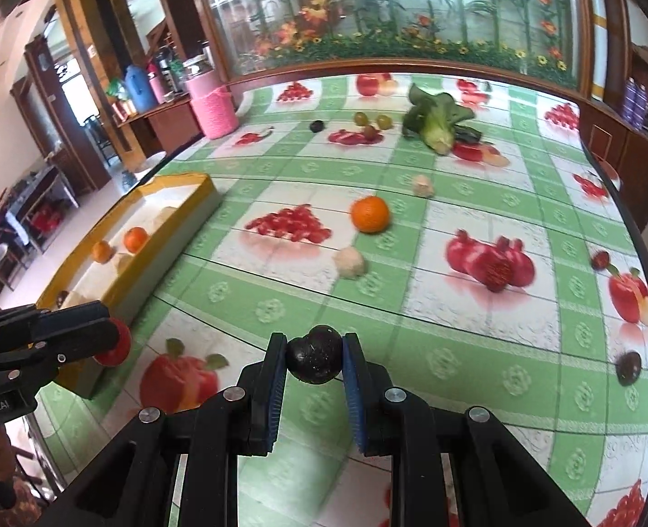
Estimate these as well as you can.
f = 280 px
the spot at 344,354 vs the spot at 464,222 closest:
the spot at 344,354
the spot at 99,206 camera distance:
2.366 m
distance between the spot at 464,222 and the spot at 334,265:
0.135 m
